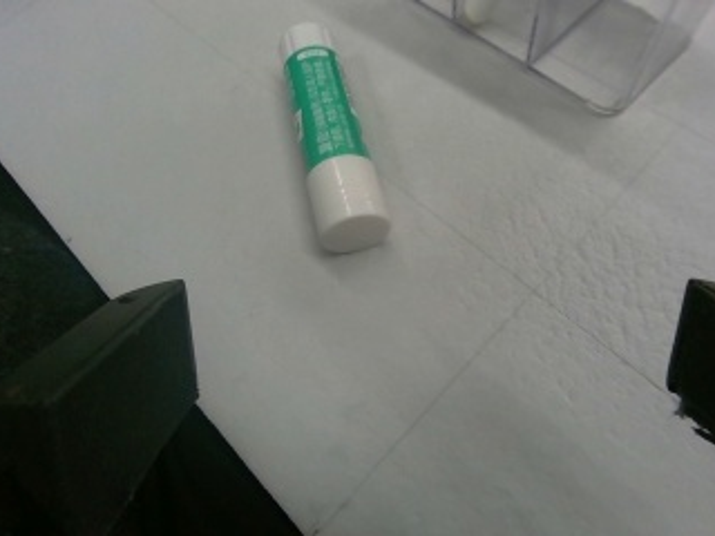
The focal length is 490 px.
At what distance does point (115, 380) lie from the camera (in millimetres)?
67

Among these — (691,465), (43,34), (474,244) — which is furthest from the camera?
(43,34)

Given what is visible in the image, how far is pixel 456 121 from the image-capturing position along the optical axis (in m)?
0.20

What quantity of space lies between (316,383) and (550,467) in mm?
80

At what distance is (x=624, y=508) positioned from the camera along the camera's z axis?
13.8 centimetres

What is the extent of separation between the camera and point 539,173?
184 millimetres

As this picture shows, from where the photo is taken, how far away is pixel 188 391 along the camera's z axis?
0.285 ft

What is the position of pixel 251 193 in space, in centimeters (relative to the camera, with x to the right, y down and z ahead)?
(-4.3, -3.1, 20.3)

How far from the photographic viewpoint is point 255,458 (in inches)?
6.40

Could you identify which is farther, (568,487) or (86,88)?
(86,88)

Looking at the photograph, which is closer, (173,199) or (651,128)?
(651,128)

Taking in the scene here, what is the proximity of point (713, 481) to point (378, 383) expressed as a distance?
0.343 ft

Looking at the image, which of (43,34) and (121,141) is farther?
(43,34)

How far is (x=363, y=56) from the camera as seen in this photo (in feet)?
0.73

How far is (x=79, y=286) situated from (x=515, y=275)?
0.17 metres

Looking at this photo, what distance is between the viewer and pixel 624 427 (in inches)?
5.76

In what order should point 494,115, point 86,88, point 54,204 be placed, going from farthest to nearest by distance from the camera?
point 86,88 > point 54,204 > point 494,115

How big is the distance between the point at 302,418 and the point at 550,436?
0.08m

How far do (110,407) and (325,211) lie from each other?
0.362ft

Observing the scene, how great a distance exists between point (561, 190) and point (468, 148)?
40 millimetres

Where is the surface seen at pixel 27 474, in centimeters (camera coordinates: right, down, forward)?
(-3.7, 2.3, 5.7)

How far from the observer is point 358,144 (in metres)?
0.18

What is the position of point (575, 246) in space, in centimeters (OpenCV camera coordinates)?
(7.9, -0.8, 17.1)
